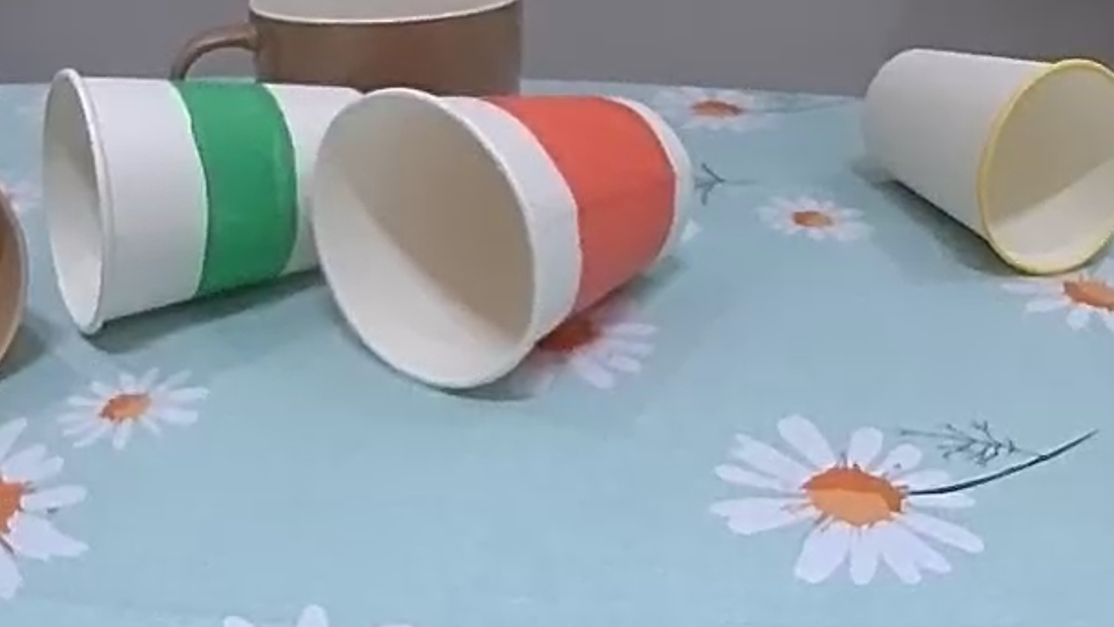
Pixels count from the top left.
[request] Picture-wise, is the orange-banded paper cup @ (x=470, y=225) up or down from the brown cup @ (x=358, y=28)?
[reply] down
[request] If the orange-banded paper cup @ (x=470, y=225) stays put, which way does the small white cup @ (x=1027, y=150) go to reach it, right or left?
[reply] left
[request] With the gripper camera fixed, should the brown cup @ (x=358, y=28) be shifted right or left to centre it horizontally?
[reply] right
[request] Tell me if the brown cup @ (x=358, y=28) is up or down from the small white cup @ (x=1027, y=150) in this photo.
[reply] up
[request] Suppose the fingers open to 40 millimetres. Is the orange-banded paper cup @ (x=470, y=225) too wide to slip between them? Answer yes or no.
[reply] Yes
